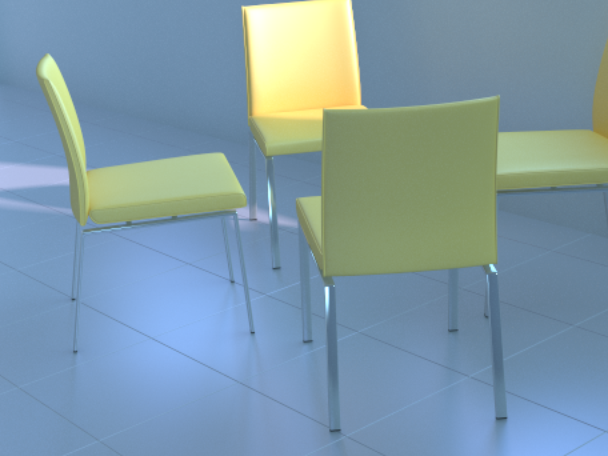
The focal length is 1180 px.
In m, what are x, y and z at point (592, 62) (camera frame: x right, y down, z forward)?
(0.82, -0.47, 3.45)

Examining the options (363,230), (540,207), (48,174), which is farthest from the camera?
(48,174)

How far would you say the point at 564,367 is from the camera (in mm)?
2796

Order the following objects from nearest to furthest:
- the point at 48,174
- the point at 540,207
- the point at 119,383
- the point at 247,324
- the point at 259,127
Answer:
the point at 119,383
the point at 247,324
the point at 259,127
the point at 540,207
the point at 48,174

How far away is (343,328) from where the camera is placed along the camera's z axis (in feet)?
9.96

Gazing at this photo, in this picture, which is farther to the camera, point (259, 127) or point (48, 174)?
point (48, 174)

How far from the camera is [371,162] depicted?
7.76ft

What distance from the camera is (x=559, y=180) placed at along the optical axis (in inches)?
117

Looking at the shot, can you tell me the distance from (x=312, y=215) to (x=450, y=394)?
0.50m

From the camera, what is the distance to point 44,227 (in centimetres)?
389

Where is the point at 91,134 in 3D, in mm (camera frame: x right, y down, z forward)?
(-919, -406, 5049)

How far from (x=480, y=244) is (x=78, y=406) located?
970mm

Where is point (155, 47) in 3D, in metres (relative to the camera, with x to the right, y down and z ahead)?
(-0.64, -0.78, 5.04)

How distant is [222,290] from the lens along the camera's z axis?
3308 millimetres

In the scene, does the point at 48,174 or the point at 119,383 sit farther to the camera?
the point at 48,174

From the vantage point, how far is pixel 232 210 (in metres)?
2.93

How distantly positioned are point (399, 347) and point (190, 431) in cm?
62

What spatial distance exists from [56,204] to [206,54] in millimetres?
1033

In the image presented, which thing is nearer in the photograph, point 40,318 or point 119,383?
point 119,383

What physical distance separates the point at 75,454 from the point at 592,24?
1.91 metres

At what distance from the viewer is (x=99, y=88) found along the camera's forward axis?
546cm

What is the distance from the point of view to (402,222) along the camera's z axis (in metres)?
2.44

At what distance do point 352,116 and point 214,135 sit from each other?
2626 millimetres
